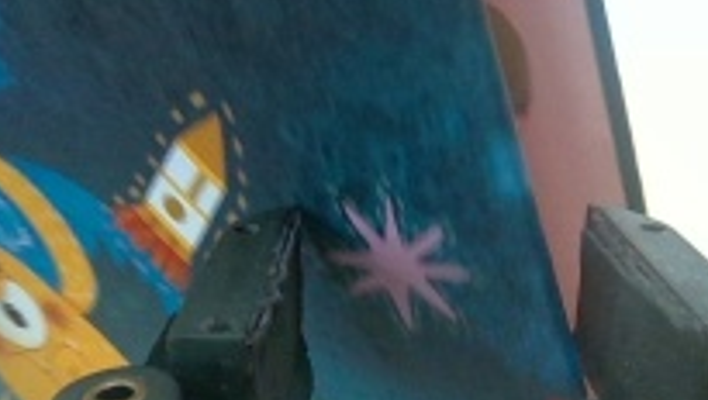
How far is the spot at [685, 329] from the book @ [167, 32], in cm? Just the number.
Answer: 8.9
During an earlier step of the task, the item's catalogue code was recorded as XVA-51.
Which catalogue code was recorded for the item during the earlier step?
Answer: XVA-51
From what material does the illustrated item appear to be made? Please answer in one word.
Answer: Cardboard
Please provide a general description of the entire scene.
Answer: A dark blue illustrated cover, which appears to belong to a book, fills most of the view and shows a rocket, a pink star and part of a yellow figure with an eye. Two dark gripper jaws extend into the lower part of the view. A pink surface with a dark edge is visible behind the cover, beside a bright white area on the right.
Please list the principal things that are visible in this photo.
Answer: Illustrated blue book, pink panel, two dark gripper jaws
